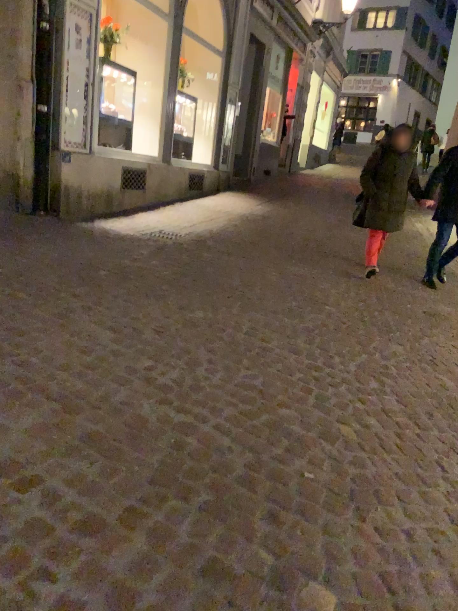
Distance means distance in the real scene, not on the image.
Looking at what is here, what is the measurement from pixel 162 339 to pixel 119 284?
101cm

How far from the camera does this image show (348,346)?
3.46 meters

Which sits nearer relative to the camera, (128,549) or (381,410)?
(128,549)

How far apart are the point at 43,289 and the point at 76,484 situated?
208 centimetres

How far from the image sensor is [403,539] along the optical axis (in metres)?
1.78

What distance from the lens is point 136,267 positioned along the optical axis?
4.37 m

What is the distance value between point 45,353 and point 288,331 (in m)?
1.65

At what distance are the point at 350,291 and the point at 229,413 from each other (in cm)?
280

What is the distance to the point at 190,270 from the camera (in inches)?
180

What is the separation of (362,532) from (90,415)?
1.16 metres

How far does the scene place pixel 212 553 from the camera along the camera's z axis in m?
1.55

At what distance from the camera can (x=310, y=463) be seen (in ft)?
6.88

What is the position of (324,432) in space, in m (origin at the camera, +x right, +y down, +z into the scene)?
(0.45, 0.62, 2.35)

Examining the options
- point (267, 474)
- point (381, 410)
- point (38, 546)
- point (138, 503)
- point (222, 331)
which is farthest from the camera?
point (222, 331)

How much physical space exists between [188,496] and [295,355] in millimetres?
1519

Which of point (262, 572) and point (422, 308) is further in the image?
point (422, 308)

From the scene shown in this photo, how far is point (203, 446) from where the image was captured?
6.80ft

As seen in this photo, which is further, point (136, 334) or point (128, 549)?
point (136, 334)

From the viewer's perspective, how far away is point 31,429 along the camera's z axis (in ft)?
6.42

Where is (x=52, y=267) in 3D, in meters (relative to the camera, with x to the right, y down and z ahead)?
(-1.40, -0.25, 4.03)

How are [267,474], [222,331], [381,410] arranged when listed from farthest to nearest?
1. [222,331]
2. [381,410]
3. [267,474]

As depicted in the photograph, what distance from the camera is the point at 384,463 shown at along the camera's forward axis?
86.9 inches

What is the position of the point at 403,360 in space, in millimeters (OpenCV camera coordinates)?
(1183, 416, 3406)
